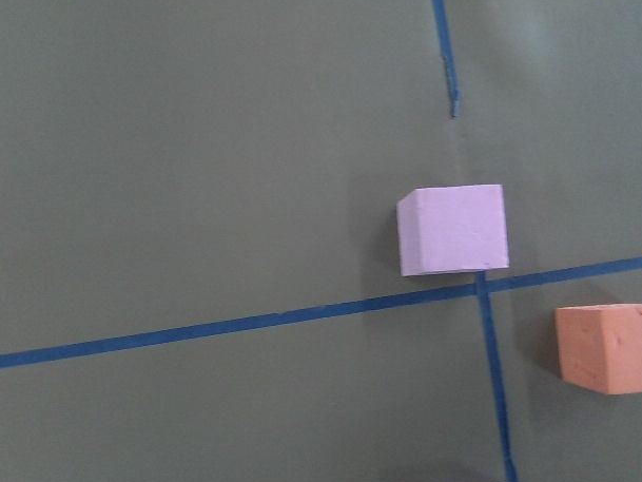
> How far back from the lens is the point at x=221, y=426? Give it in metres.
The distance between the lens and the point at x=221, y=426 is 0.371 metres.
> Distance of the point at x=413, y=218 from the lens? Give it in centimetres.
The depth of the point at x=413, y=218 is 35.2 centimetres.
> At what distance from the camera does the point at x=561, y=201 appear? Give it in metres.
The point at x=561, y=201 lies at roughly 0.414 metres from the camera.
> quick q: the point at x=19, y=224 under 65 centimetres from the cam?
Yes.
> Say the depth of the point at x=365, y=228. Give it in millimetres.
In this image, the depth of the point at x=365, y=228 is roughly 398 millimetres.
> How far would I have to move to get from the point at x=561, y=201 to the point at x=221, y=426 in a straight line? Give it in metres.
The vector from the point at x=561, y=201 to the point at x=221, y=426 has a length of 0.331 metres.
